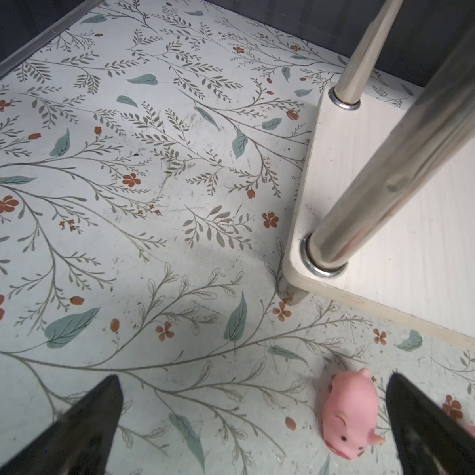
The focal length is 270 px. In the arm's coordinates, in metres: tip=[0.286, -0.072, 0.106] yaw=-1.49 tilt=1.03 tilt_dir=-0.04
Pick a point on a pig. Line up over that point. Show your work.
Pig: pixel (352, 404)
Spot straight below the gripper: (222, 401)
Gap right in the picture: about 0.078 m
Gap up in the picture: about -0.002 m
Picture right, in the arm's axes = (cos(yaw), sin(yaw)) = (cos(-1.49), sin(-1.49)) = (0.081, -0.997)
Picture up, in the arm's axes = (-sin(yaw), cos(yaw)) = (0.997, 0.081)
Move = gap right * picture right + gap up * picture up = 0.078 * (0.081, -0.997) + (-0.002) * (0.997, 0.081) = (0.004, -0.078) m
Goal = tip + move = (0.286, -0.072) + (0.004, -0.078) = (0.290, -0.150) m
Distance to move = sqrt(0.004^2 + (-0.078)^2) = 0.078 m
Lined up to begin with (within 0.02 m)? 0.078 >= 0.02, so no
